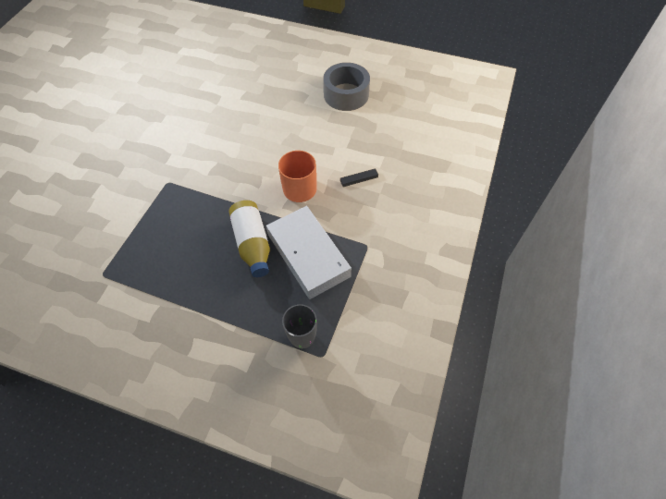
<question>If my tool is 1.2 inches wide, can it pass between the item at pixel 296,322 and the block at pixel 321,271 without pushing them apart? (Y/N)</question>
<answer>Y</answer>
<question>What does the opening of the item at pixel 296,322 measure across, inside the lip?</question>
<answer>1.9 inches</answer>
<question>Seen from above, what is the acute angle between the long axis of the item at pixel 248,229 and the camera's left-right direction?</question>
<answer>72 degrees</answer>
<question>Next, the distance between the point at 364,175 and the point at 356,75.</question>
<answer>10.9 inches</answer>
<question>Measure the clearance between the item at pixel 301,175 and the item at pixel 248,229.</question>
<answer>2.5 inches</answer>
